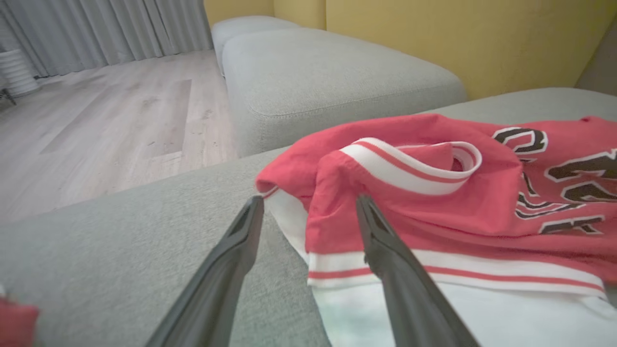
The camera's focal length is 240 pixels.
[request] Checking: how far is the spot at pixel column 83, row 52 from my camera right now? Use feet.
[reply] 8.0 feet
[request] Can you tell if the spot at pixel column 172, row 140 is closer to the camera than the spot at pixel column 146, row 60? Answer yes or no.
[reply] yes
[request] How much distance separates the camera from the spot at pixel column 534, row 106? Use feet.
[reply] 1.1 feet
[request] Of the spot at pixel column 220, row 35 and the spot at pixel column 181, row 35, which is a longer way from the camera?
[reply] the spot at pixel column 181, row 35
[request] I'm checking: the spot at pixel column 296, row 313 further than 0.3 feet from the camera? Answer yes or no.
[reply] yes
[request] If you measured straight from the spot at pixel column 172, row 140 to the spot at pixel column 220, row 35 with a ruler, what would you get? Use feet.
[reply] 2.9 feet
